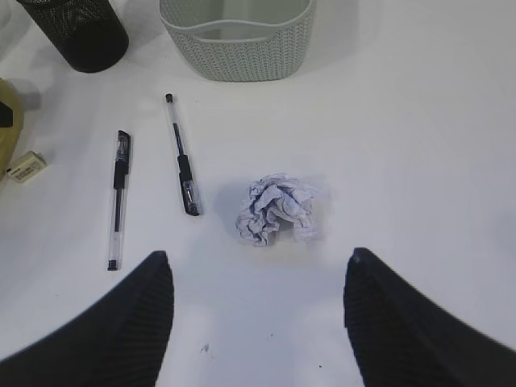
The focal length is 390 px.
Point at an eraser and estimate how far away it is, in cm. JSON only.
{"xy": [27, 165], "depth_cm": 41.2}
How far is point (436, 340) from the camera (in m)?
0.072
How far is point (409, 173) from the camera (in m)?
0.369
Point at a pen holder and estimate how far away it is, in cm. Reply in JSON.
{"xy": [85, 28], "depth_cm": 42.9}
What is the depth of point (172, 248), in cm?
37.1
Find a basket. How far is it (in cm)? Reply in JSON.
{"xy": [234, 40], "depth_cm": 36.4}
